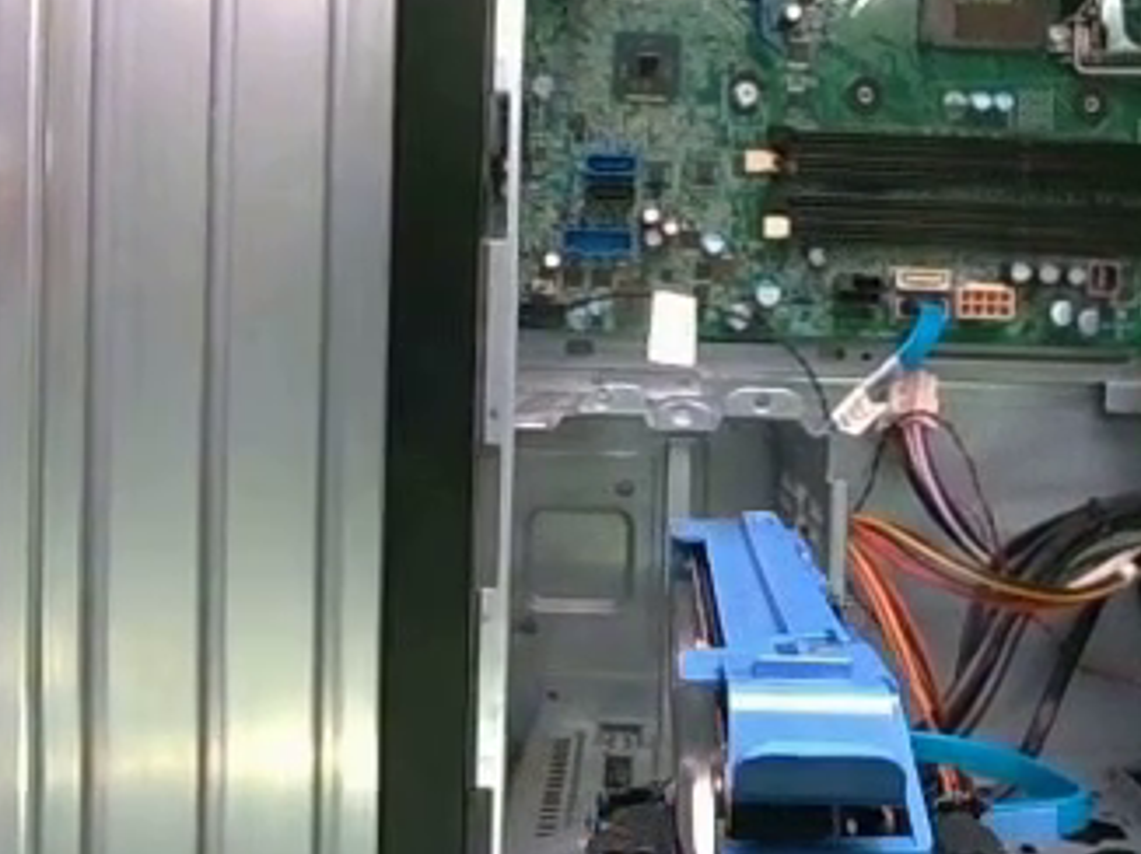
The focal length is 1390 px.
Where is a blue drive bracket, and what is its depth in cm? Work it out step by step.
Location: (831, 834)
Edge pixels: (726, 824), (925, 804)
Apparent size = sqrt((925 - 726)**2 + (824 - 804)**2) = 200 px
Physical size ~ 2.0 cm
Distance from the camera = focal length * physical size / apparent size = 1390 * 2.0 / 200 = 13.9 cm
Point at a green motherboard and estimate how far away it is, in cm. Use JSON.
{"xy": [806, 113], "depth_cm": 45.0}
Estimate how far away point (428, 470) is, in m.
0.295
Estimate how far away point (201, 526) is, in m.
0.466
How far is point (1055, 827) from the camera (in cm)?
30.2
